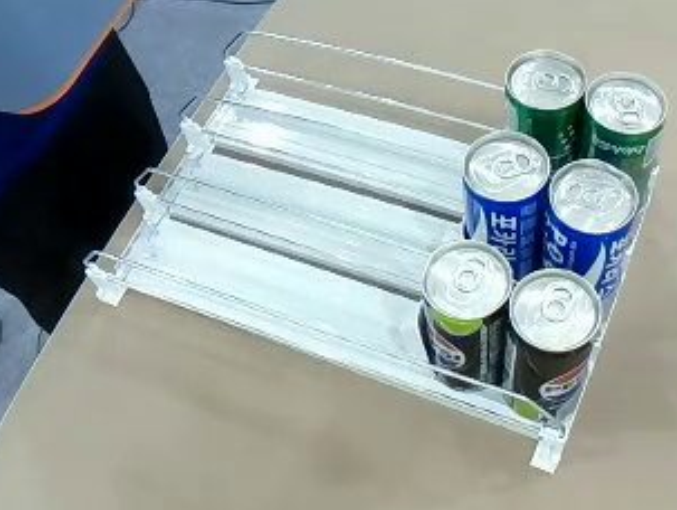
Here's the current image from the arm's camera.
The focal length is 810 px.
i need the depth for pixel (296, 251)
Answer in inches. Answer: 24.3
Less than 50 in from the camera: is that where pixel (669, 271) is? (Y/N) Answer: Y
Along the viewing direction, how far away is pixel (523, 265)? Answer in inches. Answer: 20.2
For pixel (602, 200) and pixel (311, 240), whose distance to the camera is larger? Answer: pixel (311, 240)
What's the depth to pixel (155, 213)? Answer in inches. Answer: 25.6
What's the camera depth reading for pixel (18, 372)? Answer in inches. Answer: 64.7
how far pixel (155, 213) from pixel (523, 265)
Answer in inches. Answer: 12.1
